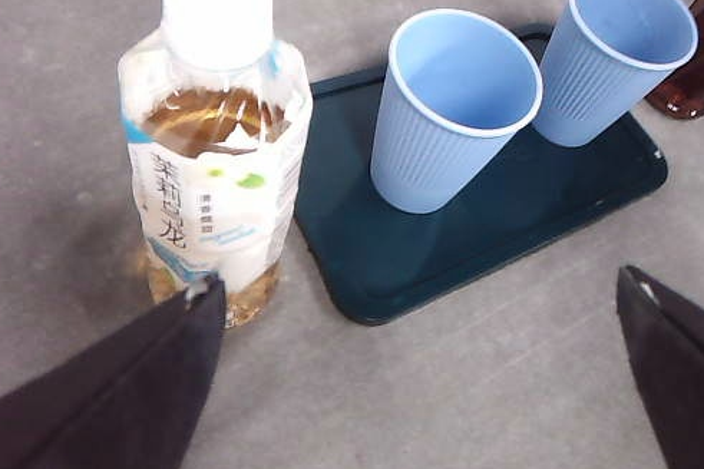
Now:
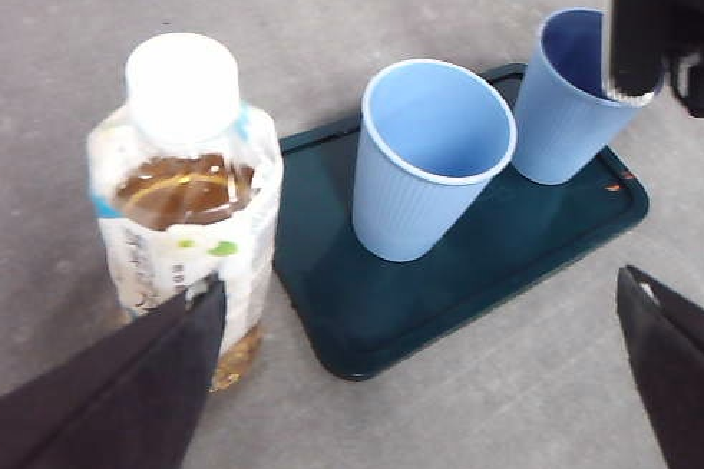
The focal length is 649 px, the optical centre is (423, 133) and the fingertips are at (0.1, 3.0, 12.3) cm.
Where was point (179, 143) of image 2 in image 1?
[212, 69]
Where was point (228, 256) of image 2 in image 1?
[255, 188]
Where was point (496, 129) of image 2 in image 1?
[522, 84]
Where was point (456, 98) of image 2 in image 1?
[483, 50]
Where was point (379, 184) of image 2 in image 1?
[401, 133]
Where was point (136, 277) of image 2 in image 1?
[162, 206]
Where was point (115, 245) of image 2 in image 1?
[143, 172]
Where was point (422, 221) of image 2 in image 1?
[442, 173]
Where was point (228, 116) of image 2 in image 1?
[261, 47]
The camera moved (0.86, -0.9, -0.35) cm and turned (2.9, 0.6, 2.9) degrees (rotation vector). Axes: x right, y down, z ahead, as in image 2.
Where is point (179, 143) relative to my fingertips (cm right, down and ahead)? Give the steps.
Match in image 1: (212, 69)
Lens distortion: small
Without the rotation = (212, 69) rotated by (-2.9, -0.6, -2.9) degrees = (203, 113)
Shift in y = 113 - 143 = -30 px
Pixels from centre = 113 - 133 = -20 px
Depth = (focal length × move down - pixels from centre × move ahead) / shift = (649 × (-0.9) - (-20) × (-0.35)) / (-30) = (-584.1 - 7) / (-30) = -591.1 / (-30) = 19.7 cm
Right of the camera = (x - centre x) × depth / focal length = (179 - 423) × 19.7 / 649 = -7.4 cm
Down from the camera = (y - centre y) × depth / focal length = (143 - 133) × 19.7 / 649 = 0.3 cm
From the fingertips = (right, down, depth) - fingertips = (-7.4, 0.3, 19.7) - (0.1, 3.0, 12.3) = (-7.5, -2.7, 7.4) cm
Between the fingers? no
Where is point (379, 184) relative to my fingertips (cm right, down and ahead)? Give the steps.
Match in image 1: (401, 133)
Lens distortion: small
Without the rotation = (401, 133) rotated by (-2.9, -0.6, -2.9) degrees = (395, 167)
Shift in y = 167 - 184 = -17 px
Pixels from centre = 167 - 133 = 34 px
Depth = (focal length × move down - pixels from centre × move ahead) / shift = (649 × (-0.9) - 34 × (-0.35)) / (-17) = (-584.1 - (-11.9)) / (-17) = -572.2 / (-17) = 33.7 cm
Right of the camera = (x - centre x) × depth / focal length = (379 - 423) × 33.7 / 649 = -2.3 cm
Down from the camera = (y - centre y) × depth / focal length = (184 - 133) × 33.7 / 649 = 2.6 cm
From the fingertips = (right, down, depth) - fingertips = (-2.3, 2.6, 33.7) - (0.1, 3.0, 12.3) = (-2.4, -0.4, 21.4) cm
Between the fingers? no
